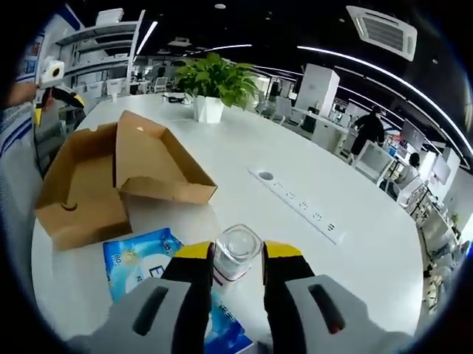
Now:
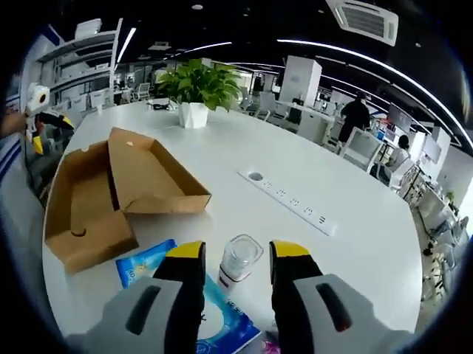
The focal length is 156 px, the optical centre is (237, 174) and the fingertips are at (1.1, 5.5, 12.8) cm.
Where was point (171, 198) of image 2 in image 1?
[172, 182]
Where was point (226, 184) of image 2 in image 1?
[235, 179]
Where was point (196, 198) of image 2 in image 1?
[200, 188]
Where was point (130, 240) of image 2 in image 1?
[124, 223]
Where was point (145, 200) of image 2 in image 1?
[144, 181]
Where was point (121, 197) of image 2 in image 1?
[119, 175]
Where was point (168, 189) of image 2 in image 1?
[171, 174]
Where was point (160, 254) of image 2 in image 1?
[152, 242]
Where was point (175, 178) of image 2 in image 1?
[181, 166]
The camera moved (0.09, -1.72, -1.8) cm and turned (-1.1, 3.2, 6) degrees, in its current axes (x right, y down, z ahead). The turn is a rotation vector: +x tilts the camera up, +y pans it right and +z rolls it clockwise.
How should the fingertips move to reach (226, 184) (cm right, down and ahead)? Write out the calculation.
In image 1: (235, 179)
Lens distortion: small
Without the rotation = (235, 179) rotated by (1.1, -3.2, -6) degrees = (227, 177)
Parallax in y = 177 - 184 = -7 px, too small to triangulate
Depth ≈ 38.7 cm
Right of the camera = (x - centre x) · depth / focal length = (226 - 237) · 38.7 / 156 = -2.7 cm
Down from the camera = (y - centre y) · depth / focal length = (184 - 174) · 38.7 / 156 = 2.5 cm
Offset = (right, down, depth) - fingertips = (-2.7, 2.5, 38.7) - (1.1, 5.5, 12.8) = (-3.8, -3.0, 25.9) cm
Between the fingers? no
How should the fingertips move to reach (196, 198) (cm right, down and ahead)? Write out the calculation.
In image 1: (200, 188)
Lens distortion: small
Without the rotation = (200, 188) rotated by (1.1, -3.2, -6) degrees = (192, 189)
Parallax in y = 189 - 198 = -9 px, too small to triangulate
Depth ≈ 24.7 cm
Right of the camera ≈ -6.7 cm
Down from the camera ≈ 3.9 cm
Offset = (right, down, depth) - fingertips = (-6.7, 3.9, 24.7) - (1.1, 5.5, 12.8) = (-7.8, -1.6, 11.9) cm
Between the fingers? no
